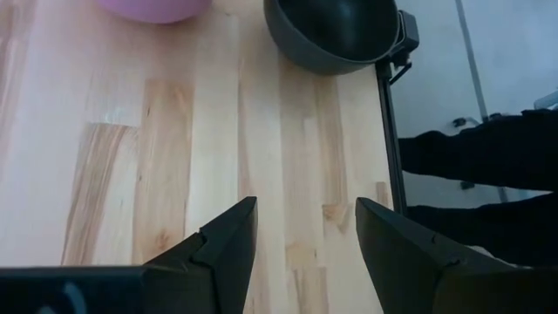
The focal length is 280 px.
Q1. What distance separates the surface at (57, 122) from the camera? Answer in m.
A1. It's 0.223 meters away.

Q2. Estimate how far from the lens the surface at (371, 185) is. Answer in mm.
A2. Roughly 332 millimeters from the viewpoint.

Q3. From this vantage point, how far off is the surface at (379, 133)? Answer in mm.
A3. Depth: 357 millimeters.

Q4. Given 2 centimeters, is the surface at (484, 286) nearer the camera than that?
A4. Nope.

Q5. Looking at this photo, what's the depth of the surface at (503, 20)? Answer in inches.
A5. It's 81.7 inches away.

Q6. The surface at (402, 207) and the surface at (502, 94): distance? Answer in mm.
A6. ~2073 millimeters

